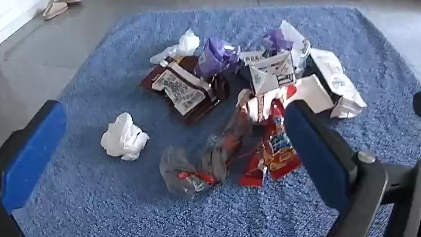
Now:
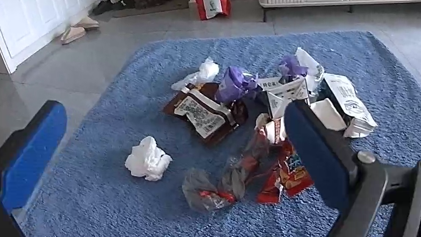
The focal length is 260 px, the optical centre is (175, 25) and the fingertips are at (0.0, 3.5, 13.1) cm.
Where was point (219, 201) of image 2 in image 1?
[199, 183]
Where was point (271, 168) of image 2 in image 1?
[254, 148]
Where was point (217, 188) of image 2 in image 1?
[197, 170]
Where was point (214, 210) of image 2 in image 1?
[194, 193]
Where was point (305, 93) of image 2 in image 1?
[290, 69]
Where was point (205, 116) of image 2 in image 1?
[184, 91]
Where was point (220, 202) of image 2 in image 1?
[199, 184]
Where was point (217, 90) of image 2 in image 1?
[197, 64]
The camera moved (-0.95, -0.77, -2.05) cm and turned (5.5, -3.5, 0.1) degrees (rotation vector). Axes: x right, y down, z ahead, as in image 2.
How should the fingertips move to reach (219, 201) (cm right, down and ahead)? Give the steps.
In image 1: (199, 183)
Lens distortion: too large to triangulate
Depth by eye: about 22.5 cm
Right of the camera: about 4.6 cm
Down from the camera: about 18.4 cm
From the fingertips = (right, down, depth) - fingertips = (4.6, 18.4, 22.5) - (0.0, 3.5, 13.1) = (4.6, 14.9, 9.4) cm
Would the fingertips close on that exact spot? no
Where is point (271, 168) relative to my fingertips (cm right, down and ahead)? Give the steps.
In image 1: (254, 148)
Lens distortion: too large to triangulate
Depth by eye: about 24.3 cm
Right of the camera: about 10.6 cm
Down from the camera: about 15.9 cm
From the fingertips = (right, down, depth) - fingertips = (10.6, 15.9, 24.3) - (0.0, 3.5, 13.1) = (10.6, 12.4, 11.2) cm
Would the fingertips close on that exact spot? no
